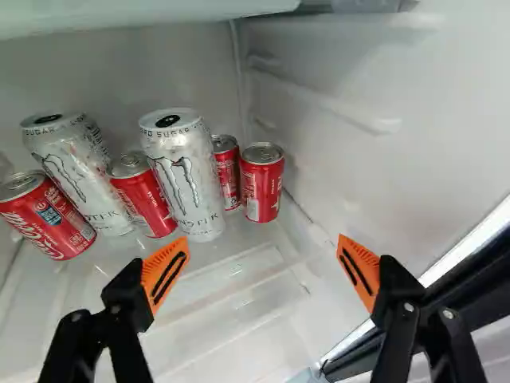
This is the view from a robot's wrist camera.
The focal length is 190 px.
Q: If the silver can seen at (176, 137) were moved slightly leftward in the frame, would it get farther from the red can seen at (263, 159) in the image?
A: yes
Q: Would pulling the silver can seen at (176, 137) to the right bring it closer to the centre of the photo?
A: yes
